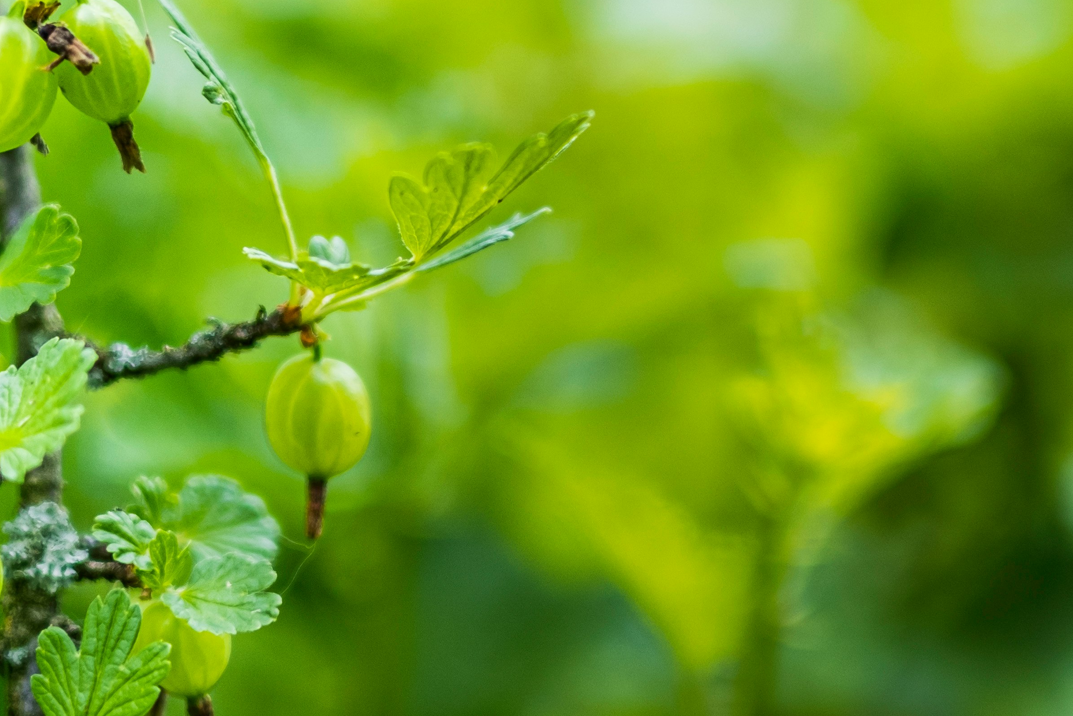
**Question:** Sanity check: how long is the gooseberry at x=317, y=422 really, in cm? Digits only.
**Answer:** 2.0

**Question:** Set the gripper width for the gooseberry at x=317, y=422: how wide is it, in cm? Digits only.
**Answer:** 1.0

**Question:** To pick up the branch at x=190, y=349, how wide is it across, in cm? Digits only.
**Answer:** 0.3

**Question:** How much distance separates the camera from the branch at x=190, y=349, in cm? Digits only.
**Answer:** 22.0

